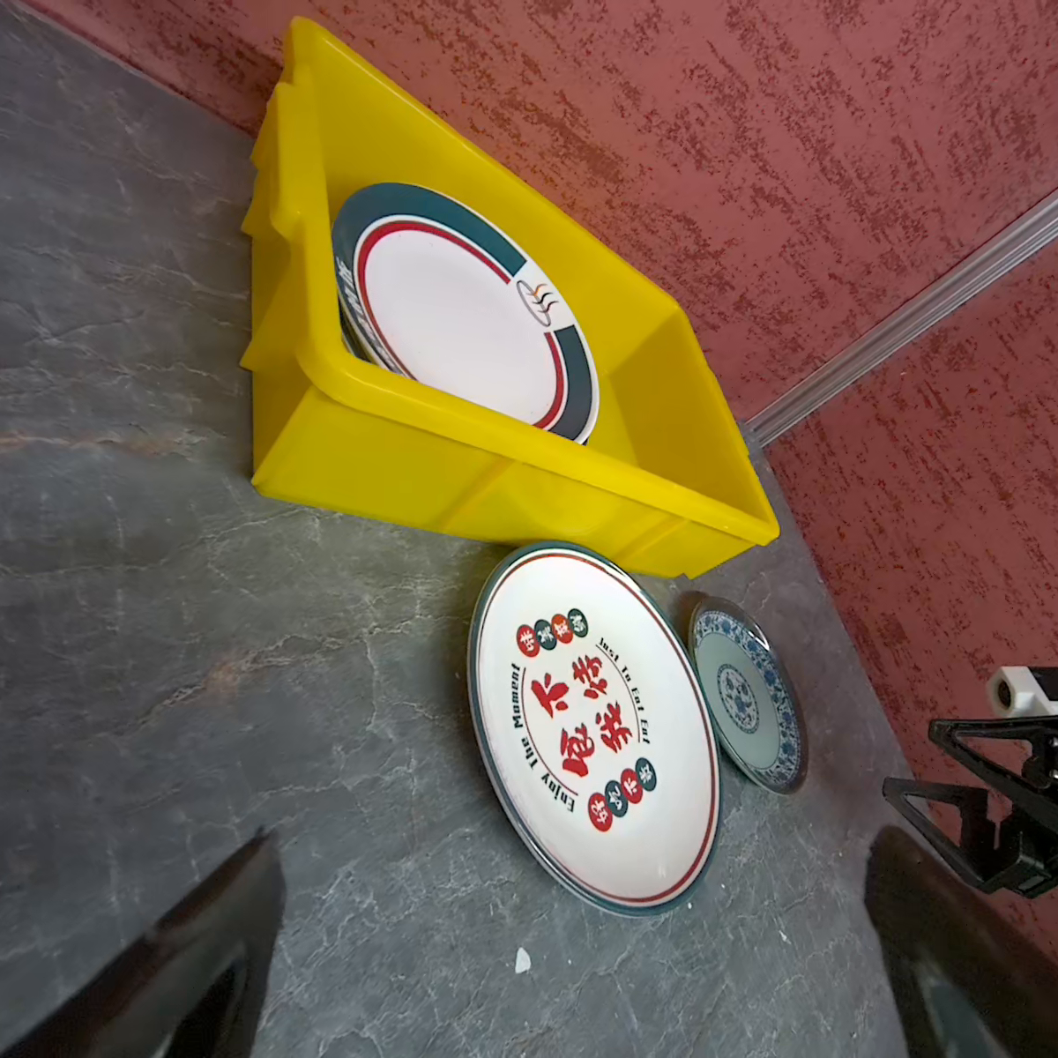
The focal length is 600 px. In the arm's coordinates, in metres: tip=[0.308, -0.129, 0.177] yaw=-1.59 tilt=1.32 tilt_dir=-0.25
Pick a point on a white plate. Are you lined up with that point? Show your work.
White plate: at (596, 743)
Going straight down, the gripper lands at: (205, 1004)
Error right in the image ≈ 0.164 m
Error up in the image ≈ 0.126 m
Image right, in the arm's axes = (cos(yaw), sin(yaw)) = (cos(-1.59), sin(-1.59)) = (-0.019, -1.000)
Image up, in the arm's axes = (-sin(yaw), cos(yaw)) = (1.000, -0.019)
Move = error right * image right + error up * image up = 0.164 * (-0.019, -1.000) + 0.126 * (1.000, -0.019) = (0.123, -0.166) m
New position = tip + move = (0.308, -0.129) + (0.123, -0.166) = (0.431, -0.295) m
Distance to move = sqrt(0.123^2 + (-0.166)^2) = 0.207 m
Lined up (within 0.02 m)? 0.207 >= 0.02, so no
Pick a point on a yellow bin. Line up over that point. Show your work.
Yellow bin: at (373, 446)
Going straight down, the gripper lands at: (205, 1004)
Error right in the image ≈ -0.022 m, after correcting for the viewing angle (in raw pixels, the point is right of the landing spot)
Error up in the image ≈ 0.177 m
Image right, in the arm's axes = (cos(yaw), sin(yaw)) = (cos(-1.59), sin(-1.59)) = (-0.019, -1.000)
Image up, in the arm's axes = (-sin(yaw), cos(yaw)) = (1.000, -0.019)
Move = error right * image right + error up * image up = -0.022 * (-0.019, -1.000) + 0.177 * (1.000, -0.019) = (0.177, 0.019) m
New position = tip + move = (0.308, -0.129) + (0.177, 0.019) = (0.485, -0.110) m
Distance to move = sqrt(0.177^2 + 0.019^2) = 0.178 m
Lined up to begin with (within 0.02 m)? 0.178 >= 0.02, so no
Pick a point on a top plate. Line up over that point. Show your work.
Top plate: at (461, 317)
Going straight down, the gripper lands at: (205, 1004)
Error right in the image ≈ 0.003 m
Error up in the image ≈ 0.318 m
Image right, in the arm's axes = (cos(yaw), sin(yaw)) = (cos(-1.59), sin(-1.59)) = (-0.019, -1.000)
Image up, in the arm's axes = (-sin(yaw), cos(yaw)) = (1.000, -0.019)
Move = error right * image right + error up * image up = 0.003 * (-0.019, -1.000) + 0.318 * (1.000, -0.019) = (0.318, -0.009) m
New position = tip + move = (0.308, -0.129) + (0.318, -0.009) = (0.626, -0.138) m
Distance to move = sqrt(0.318^2 + (-0.009)^2) = 0.318 m
Lined up to begin with (within 0.02 m)? 0.318 >= 0.02, so no
